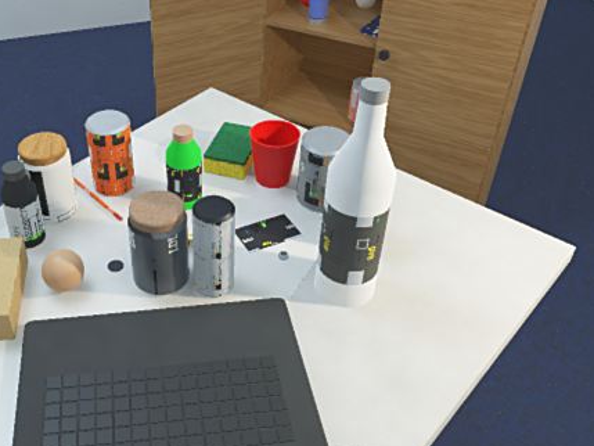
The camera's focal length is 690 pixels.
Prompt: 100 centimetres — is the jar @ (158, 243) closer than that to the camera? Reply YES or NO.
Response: YES.

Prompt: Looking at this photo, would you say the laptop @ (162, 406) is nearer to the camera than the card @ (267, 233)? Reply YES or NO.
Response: YES.

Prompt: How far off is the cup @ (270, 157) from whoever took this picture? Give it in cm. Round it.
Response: Roughly 104 centimetres.

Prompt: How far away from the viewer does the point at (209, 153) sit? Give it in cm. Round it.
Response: Roughly 109 centimetres.

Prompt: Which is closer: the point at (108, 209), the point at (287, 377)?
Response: The point at (287, 377).

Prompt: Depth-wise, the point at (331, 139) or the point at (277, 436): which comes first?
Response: The point at (277, 436).

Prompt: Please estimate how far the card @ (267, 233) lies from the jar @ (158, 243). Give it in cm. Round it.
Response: Roughly 22 centimetres.

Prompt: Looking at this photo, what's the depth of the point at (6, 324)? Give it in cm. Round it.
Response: Roughly 80 centimetres.

